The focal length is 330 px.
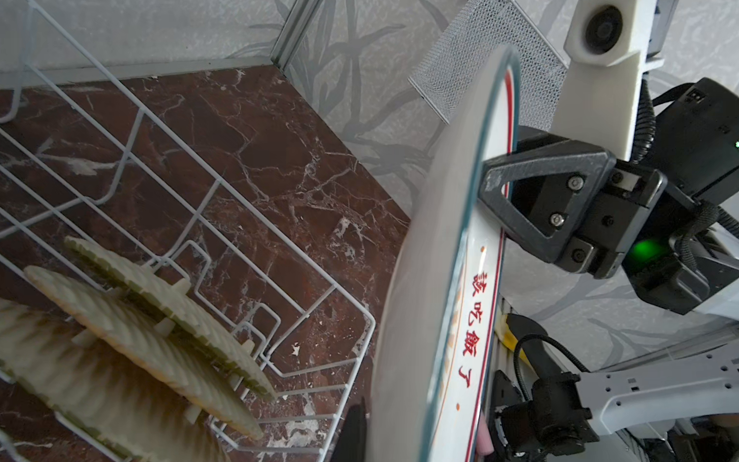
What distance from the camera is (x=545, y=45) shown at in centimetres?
54.0

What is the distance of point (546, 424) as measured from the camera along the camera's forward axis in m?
0.447

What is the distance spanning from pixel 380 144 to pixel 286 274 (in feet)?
1.397

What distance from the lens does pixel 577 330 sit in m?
0.759

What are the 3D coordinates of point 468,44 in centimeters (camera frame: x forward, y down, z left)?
(55.2, -29.4, -16.7)

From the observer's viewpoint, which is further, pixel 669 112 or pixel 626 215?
pixel 669 112

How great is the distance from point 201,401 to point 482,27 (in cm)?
61.6

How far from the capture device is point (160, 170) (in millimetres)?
410

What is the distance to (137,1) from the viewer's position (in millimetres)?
441

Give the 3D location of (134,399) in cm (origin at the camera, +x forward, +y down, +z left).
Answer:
(16.4, 7.8, 11.5)

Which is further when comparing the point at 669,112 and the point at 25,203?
the point at 25,203

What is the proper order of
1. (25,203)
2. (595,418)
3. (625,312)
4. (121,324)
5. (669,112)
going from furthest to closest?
(625,312), (595,418), (25,203), (669,112), (121,324)

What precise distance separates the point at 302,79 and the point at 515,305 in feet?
2.353

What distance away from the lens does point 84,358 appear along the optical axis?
162mm

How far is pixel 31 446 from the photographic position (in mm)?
235

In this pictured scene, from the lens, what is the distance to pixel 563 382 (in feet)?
1.527

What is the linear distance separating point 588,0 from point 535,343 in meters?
0.661

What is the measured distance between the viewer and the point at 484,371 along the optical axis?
0.179m

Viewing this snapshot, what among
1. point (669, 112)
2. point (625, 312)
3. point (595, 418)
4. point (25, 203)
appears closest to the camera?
point (669, 112)

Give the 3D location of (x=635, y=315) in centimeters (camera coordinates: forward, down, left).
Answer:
(69.5, 17.3, -57.9)

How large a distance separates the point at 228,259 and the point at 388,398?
378 millimetres

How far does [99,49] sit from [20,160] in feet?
0.664
